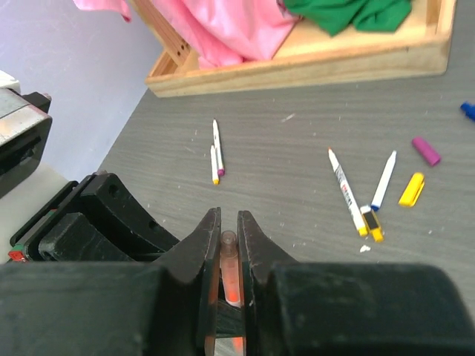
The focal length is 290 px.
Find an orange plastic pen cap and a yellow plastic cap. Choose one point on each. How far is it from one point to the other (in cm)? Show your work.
Orange plastic pen cap: at (229, 275), depth ≈ 14.8 cm
Yellow plastic cap: at (411, 189), depth ≈ 32.6 cm
Offset in the image plane ≈ 20.6 cm
Depth offset = 32.6 − 14.8 = 17.8 cm
Straight-line distance = √(offset in the image plane² + depth offset²) = √(20.6² + 17.8²) = 27.2 cm
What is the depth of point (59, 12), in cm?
60.7
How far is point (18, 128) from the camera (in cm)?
11.6
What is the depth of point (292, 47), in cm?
54.9
